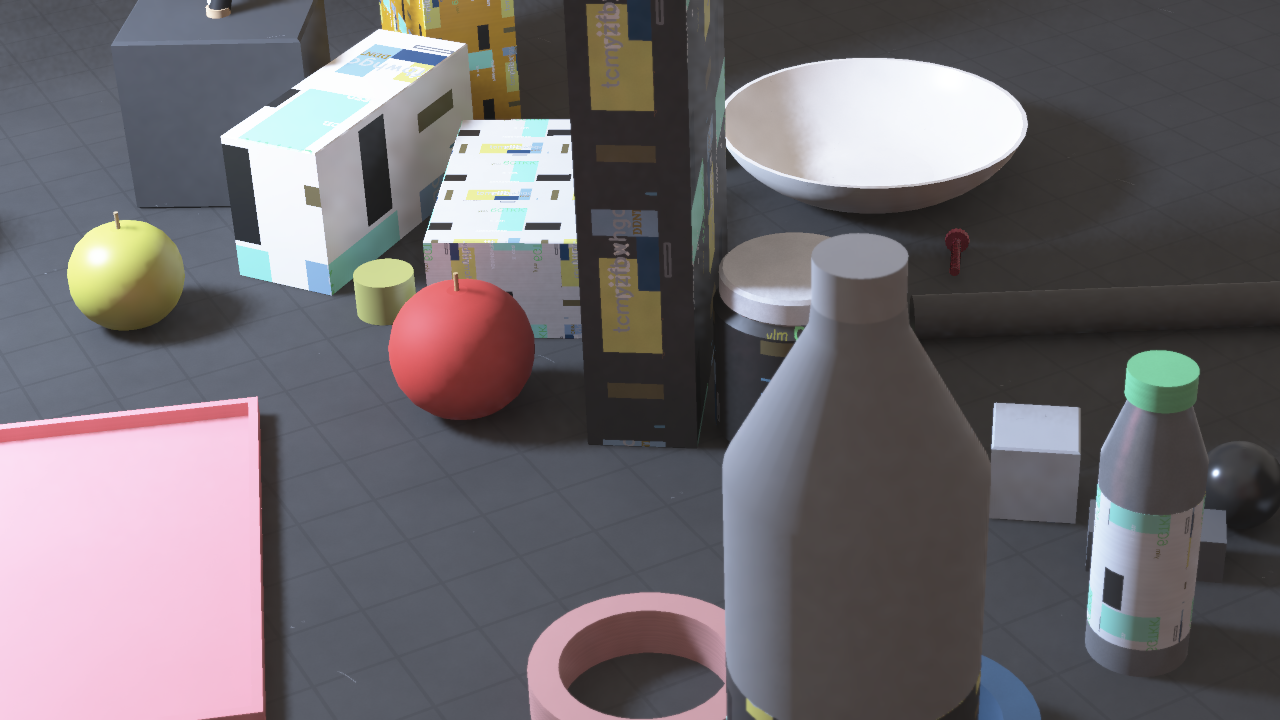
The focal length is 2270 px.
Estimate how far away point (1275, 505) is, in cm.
108.6
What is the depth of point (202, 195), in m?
1.438
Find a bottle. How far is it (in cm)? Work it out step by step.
Location: (1148, 521)
Endpoints: (1096, 507), (1202, 519)
Span in the image = √((1202 − 1096)² + (519 − 507)²) = 107 px
True span ≈ 4.5 cm
Depth = focal length × true span ÷ span in the image = 2270 × 4.5 ÷ 107 = 95.5 cm
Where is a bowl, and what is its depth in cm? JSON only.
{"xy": [873, 133], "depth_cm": 149.1}
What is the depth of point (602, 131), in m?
1.095
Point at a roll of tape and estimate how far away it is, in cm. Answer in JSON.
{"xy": [622, 636], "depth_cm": 103.1}
